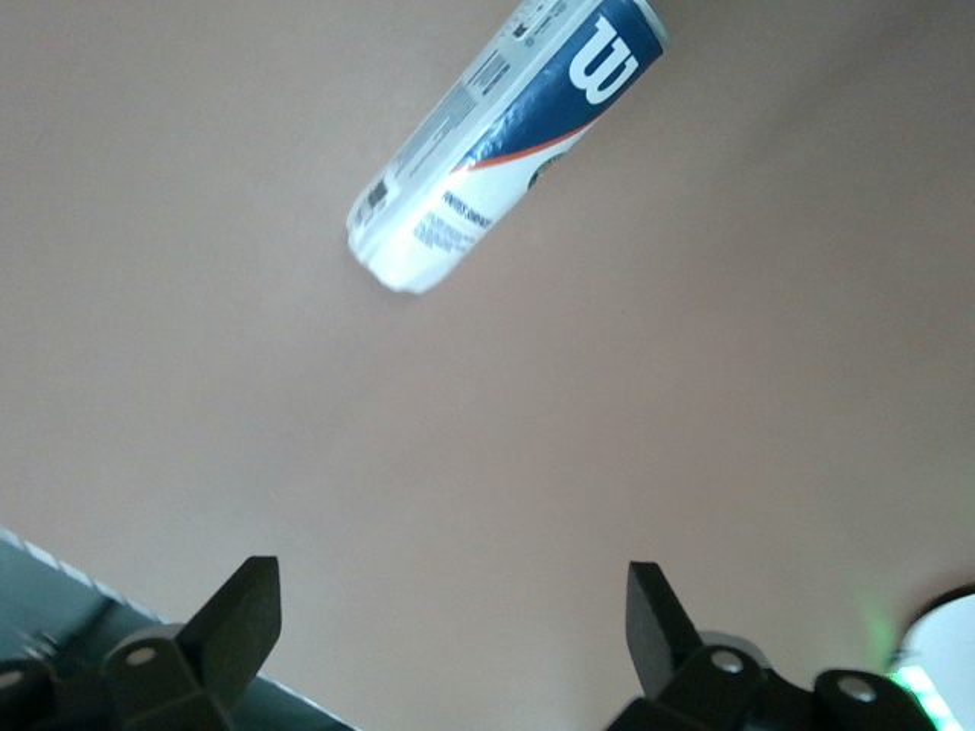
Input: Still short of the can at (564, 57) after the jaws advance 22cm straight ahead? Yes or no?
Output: No
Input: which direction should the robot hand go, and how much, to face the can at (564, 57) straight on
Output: 4.7cm right / 20.9cm up
